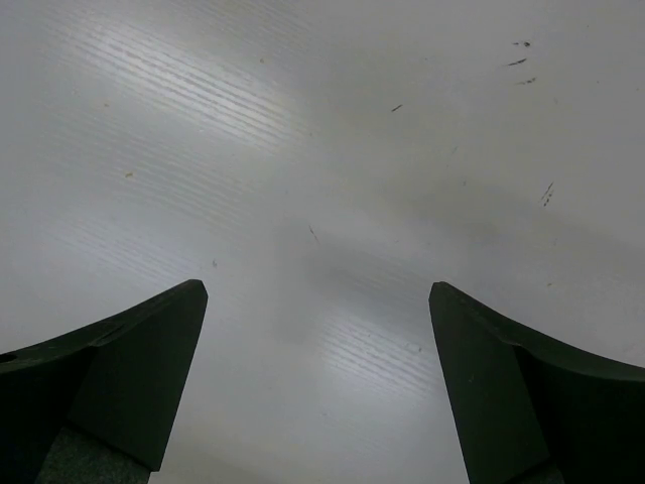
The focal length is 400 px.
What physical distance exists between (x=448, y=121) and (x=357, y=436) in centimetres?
23.8

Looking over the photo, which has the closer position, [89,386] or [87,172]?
[89,386]

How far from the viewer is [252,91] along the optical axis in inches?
9.83

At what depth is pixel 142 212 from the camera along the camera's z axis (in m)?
0.266

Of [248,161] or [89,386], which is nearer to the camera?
[89,386]

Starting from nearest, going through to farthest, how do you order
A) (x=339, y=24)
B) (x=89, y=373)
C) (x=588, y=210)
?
(x=89, y=373) < (x=339, y=24) < (x=588, y=210)

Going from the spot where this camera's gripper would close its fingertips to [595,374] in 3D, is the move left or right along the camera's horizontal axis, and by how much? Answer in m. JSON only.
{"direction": "right", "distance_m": 0.048}

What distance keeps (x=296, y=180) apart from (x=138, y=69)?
0.122 metres

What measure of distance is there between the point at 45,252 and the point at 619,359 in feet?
1.370

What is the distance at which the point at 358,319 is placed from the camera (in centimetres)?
28.1

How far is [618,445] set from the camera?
0.182 ft

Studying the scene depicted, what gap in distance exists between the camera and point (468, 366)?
0.108m

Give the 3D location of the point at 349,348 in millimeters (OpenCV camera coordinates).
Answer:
(13, 79, 286)

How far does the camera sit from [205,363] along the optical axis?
0.948 ft

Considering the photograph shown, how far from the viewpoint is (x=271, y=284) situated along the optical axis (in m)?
0.276

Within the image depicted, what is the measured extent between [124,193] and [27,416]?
0.226 metres

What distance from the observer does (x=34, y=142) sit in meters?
0.257

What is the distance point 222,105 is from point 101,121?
0.263 ft

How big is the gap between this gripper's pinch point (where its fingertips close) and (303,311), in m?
0.135

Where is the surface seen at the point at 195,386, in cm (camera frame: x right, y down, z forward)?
(-10.0, 10.8, 28.8)

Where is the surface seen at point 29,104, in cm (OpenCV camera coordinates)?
(-19.5, -8.7, 25.2)

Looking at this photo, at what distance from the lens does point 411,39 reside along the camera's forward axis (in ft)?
0.798

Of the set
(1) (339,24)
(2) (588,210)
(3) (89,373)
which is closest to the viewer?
(3) (89,373)

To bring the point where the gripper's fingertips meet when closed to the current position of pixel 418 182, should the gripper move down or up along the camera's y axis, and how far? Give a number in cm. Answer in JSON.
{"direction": "up", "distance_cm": 5.7}

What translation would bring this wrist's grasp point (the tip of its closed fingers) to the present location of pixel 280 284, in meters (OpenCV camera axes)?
(-0.030, 0.013, 0.127)

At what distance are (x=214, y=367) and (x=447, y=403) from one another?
17.6 cm
